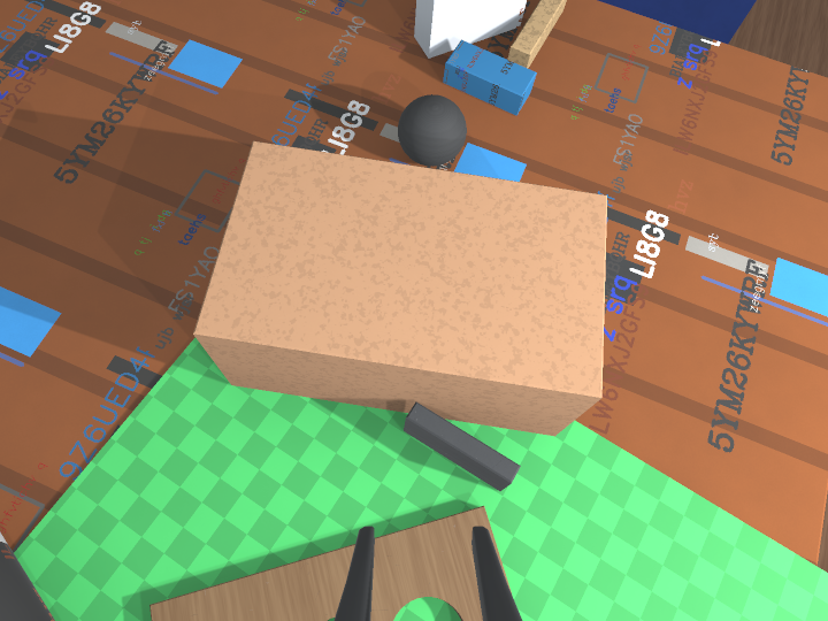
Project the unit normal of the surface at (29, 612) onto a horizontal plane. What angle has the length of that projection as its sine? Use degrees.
78°
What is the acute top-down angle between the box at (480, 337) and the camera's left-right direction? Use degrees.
8°
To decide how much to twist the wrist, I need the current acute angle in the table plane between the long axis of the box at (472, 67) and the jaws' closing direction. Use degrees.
28°
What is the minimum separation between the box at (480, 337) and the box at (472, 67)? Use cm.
10.4 cm
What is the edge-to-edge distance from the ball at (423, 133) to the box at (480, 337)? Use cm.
4.6 cm
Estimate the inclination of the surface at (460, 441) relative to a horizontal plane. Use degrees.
1°
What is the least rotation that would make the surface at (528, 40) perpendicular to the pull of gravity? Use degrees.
1°
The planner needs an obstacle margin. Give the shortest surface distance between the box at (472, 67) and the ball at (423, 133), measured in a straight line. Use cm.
3.3 cm
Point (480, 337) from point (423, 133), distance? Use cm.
14.3 cm
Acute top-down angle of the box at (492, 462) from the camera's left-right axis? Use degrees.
32°
